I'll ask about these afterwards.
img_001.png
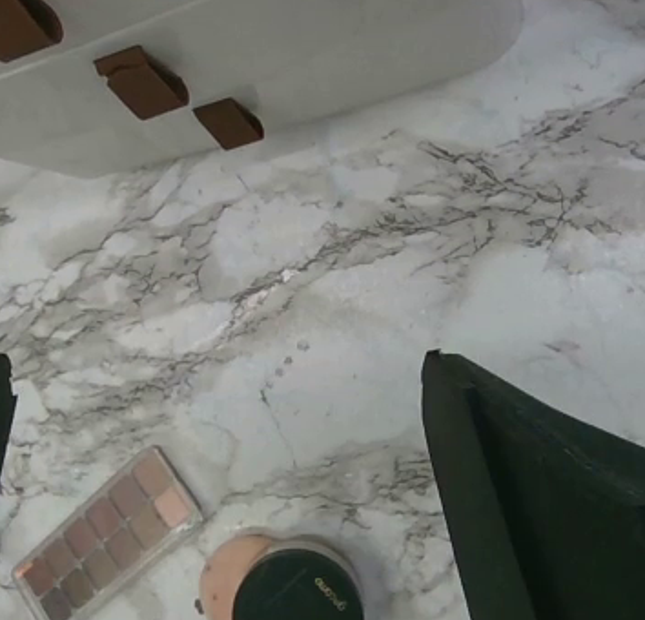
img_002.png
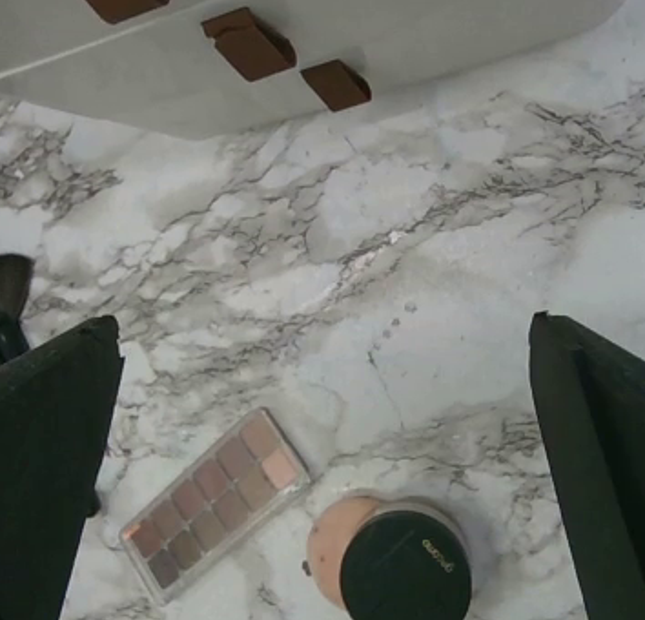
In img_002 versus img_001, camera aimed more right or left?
Left.
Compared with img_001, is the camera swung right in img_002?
No.
